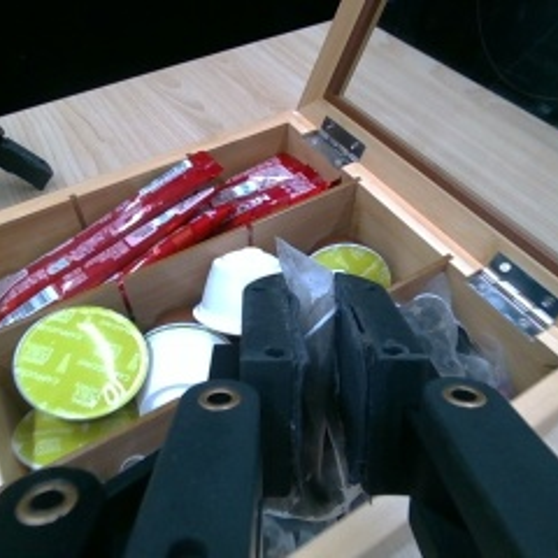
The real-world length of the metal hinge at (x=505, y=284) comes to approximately 3.5 centimeters.
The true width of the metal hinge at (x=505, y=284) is 2.0 centimeters.
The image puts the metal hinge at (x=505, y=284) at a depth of 22.9 centimeters.
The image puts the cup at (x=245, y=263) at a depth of 23.8 centimeters.
